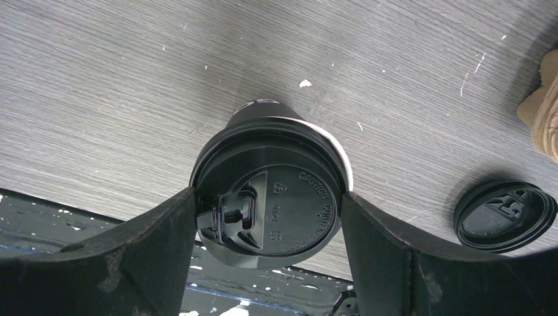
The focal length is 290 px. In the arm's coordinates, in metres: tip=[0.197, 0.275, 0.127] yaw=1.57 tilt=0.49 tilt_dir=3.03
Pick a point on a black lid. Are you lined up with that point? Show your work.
Black lid: at (505, 214)
Going straight down, the gripper lands at: (269, 196)
Error right in the image ≈ 0.252 m
Error up in the image ≈ -0.090 m
Image right, in the arm's axes = (cos(yaw), sin(yaw)) = (cos(1.57), sin(1.57)) = (0.001, 1.000)
Image up, in the arm's axes = (-sin(yaw), cos(yaw)) = (-1.000, 0.001)
Move = error right * image right + error up * image up = 0.252 * (0.001, 1.000) + (-0.090) * (-1.000, 0.001) = (0.090, 0.252) m
Goal = tip + move = (0.197, 0.275) + (0.090, 0.252) = (0.287, 0.527) m
Length of the move = sqrt(0.090^2 + 0.252^2) = 0.268 m
Lined up (within 0.02 m)? 0.268 >= 0.02, so no
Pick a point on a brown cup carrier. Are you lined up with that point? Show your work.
Brown cup carrier: at (537, 110)
Going straight down, the gripper lands at: (269, 196)
Error right in the image ≈ 0.229 m
Error up in the image ≈ 0.024 m
Image right, in the arm's axes = (cos(yaw), sin(yaw)) = (cos(1.57), sin(1.57)) = (0.001, 1.000)
Image up, in the arm's axes = (-sin(yaw), cos(yaw)) = (-1.000, 0.001)
Move = error right * image right + error up * image up = 0.229 * (0.001, 1.000) + 0.024 * (-1.000, 0.001) = (-0.024, 0.229) m
Goal = tip + move = (0.197, 0.275) + (-0.024, 0.229) = (0.173, 0.504) m
Length of the move = sqrt((-0.024)^2 + 0.229^2) = 0.230 m
Lined up (within 0.02 m)? 0.230 >= 0.02, so no
